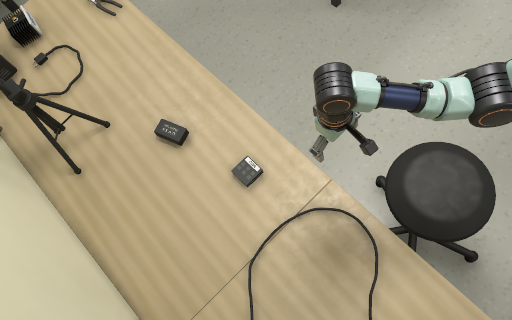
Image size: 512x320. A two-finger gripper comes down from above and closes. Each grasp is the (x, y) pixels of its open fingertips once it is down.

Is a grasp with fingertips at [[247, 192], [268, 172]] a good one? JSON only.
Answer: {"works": false, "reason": "slips"}

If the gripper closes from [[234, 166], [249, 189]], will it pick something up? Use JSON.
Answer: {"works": true}

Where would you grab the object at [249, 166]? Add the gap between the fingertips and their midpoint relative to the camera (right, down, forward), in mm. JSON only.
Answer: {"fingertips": [[237, 182], [258, 162]], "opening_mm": 90, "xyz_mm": [-25, 38, 1382]}

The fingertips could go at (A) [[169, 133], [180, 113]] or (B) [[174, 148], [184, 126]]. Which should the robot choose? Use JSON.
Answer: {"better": "B", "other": "finger_hits_object"}

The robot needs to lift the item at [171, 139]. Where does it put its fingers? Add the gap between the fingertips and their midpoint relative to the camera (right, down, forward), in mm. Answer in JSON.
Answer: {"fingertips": [[167, 143], [178, 124]], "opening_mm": 75, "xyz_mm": [-272, -85, 1473]}

